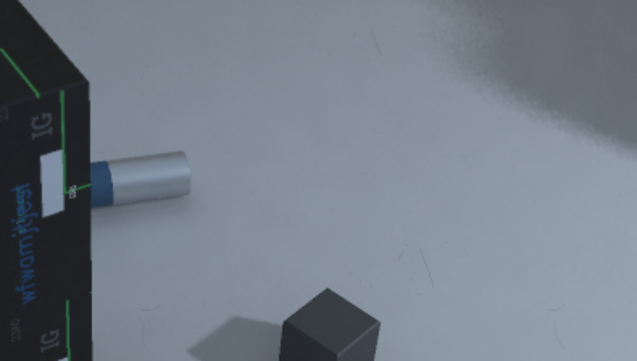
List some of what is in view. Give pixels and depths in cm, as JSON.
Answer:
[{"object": "cube", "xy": [328, 344], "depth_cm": 49.5}]

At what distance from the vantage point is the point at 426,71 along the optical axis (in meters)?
0.670

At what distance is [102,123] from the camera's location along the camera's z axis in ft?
2.027

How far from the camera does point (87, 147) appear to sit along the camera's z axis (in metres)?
0.384

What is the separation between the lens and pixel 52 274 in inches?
15.94

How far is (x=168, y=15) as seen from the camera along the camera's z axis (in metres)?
0.687
